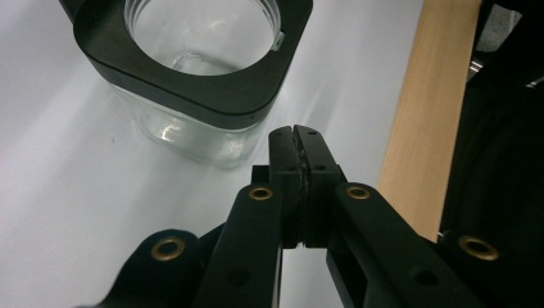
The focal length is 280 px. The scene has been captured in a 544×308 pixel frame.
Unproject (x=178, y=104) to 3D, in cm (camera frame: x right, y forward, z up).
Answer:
(-3.3, 9.7, 1.7)

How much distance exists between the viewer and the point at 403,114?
226 millimetres

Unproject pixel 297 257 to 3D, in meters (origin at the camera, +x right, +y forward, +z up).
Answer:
(0.014, 0.162, -0.060)

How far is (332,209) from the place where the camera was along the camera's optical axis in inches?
2.41

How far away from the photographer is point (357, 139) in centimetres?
19.5

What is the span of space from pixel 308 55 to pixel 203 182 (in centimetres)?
12.2

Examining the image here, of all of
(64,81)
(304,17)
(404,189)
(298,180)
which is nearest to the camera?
(298,180)

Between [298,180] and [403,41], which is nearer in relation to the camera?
[298,180]

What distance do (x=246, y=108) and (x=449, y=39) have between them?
0.838 ft

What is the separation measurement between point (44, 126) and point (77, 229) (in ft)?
0.208

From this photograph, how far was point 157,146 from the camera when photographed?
16.7 cm

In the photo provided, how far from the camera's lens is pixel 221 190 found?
166 mm

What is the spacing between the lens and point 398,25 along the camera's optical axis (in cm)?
23.6

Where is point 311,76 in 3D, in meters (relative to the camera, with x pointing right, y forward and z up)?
(0.028, 0.204, 0.057)

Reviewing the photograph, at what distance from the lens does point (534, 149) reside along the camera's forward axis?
222 mm

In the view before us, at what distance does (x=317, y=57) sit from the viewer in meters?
0.210

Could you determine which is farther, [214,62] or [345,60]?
[345,60]

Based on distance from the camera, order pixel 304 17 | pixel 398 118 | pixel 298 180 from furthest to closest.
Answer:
pixel 398 118
pixel 304 17
pixel 298 180

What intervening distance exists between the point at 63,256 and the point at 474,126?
331 mm

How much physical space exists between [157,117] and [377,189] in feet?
0.515

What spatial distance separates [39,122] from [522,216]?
328 mm

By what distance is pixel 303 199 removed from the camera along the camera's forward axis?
2.62 inches

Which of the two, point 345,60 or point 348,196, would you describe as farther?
point 345,60
